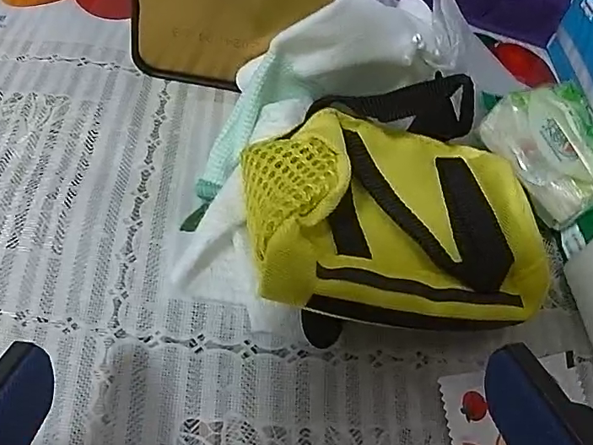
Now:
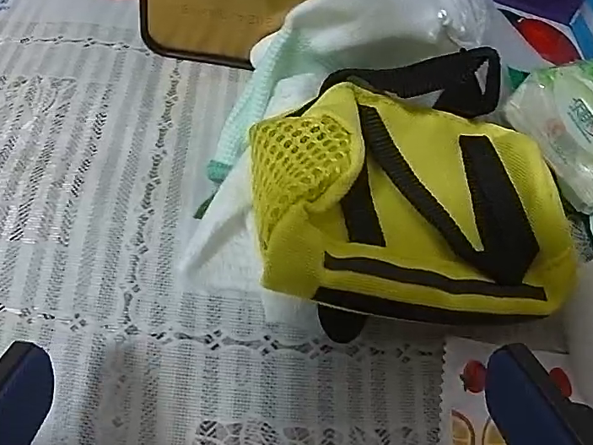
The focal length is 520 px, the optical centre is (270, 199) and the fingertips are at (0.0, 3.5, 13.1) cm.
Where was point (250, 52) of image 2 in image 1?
[235, 75]
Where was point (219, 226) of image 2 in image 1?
[212, 241]
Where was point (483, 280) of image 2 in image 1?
[463, 289]
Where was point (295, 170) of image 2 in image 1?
[288, 187]
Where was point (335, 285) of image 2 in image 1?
[327, 293]
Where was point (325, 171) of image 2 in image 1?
[315, 188]
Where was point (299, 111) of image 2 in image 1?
[288, 135]
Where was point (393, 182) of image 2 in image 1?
[375, 200]
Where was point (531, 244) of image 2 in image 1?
[507, 256]
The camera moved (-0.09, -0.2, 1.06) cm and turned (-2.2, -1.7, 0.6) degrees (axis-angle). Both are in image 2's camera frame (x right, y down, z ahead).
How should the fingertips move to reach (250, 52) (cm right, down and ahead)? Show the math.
Match in image 1: (235, 75)
Lens distortion: small
With the camera's turn undone = (235, 75) rotated by (2.2, 1.7, -0.6) degrees = (249, 54)
Parallax in y = 54 - 52 = 2 px, too small to triangulate
Estimated depth ≈ 20.2 cm
Right of the camera ≈ -0.8 cm
Down from the camera ≈ -5.9 cm
From the fingertips = (right, down, depth) - fingertips = (-0.8, -5.9, 20.2) - (0.0, 3.5, 13.1) = (-0.8, -9.4, 7.1) cm
Would closing now pinch that exact spot? no
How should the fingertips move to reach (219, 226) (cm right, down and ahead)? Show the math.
Match in image 1: (212, 241)
Lens distortion: small
With the camera's turn undone = (212, 241) rotated by (2.2, 1.7, -0.6) degrees = (228, 221)
Parallax in x = 228 - 219 = 9 px, too small to triangulate
Estimated depth ≈ 16.3 cm
Right of the camera = (x - centre x) × depth / focal length = (219 - 270) × 16.3 / 520 = -1.6 cm
Down from the camera = (y - centre y) × depth / focal length = (226 - 199) × 16.3 / 520 = 0.8 cm
From the fingertips = (right, down, depth) - fingertips = (-1.6, 0.8, 16.3) - (0.0, 3.5, 13.1) = (-1.6, -2.7, 3.2) cm
Would closing now pinch that exact spot? no
